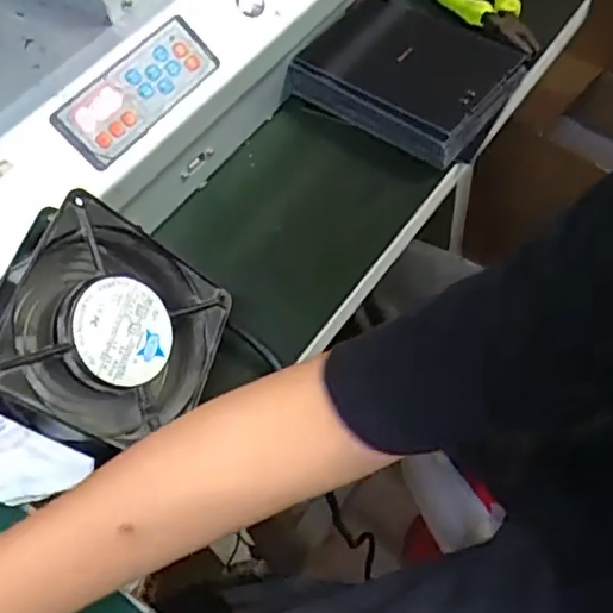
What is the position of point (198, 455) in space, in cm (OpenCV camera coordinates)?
(-4.9, 6.8, 32.0)

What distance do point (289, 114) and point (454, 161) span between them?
14.1 cm

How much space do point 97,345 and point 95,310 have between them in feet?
0.063

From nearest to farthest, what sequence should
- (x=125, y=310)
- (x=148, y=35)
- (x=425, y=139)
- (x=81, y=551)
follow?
(x=81, y=551) → (x=125, y=310) → (x=148, y=35) → (x=425, y=139)

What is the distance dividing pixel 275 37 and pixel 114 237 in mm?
191

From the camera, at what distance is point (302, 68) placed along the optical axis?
531 millimetres

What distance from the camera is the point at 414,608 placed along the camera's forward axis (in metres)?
0.490

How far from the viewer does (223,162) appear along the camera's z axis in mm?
535

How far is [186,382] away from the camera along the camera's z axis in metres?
0.427

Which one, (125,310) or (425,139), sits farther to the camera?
(425,139)

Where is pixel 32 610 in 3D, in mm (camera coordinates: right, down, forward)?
(-117, 129, 301)

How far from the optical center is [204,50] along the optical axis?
0.466 meters

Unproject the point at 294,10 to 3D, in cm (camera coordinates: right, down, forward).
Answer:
(-0.8, -21.0, 49.3)

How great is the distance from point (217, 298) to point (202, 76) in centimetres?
14.9

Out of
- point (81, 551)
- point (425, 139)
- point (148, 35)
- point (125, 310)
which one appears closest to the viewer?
point (81, 551)

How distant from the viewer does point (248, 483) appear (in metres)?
0.324

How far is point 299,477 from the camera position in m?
0.333

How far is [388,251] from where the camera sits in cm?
47.9

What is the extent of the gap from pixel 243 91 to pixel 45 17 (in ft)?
0.446

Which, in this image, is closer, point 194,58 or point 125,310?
point 125,310

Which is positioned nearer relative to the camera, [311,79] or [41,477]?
[41,477]

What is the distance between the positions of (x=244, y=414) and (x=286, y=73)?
0.317 meters

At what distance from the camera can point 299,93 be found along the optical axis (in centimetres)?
54.9
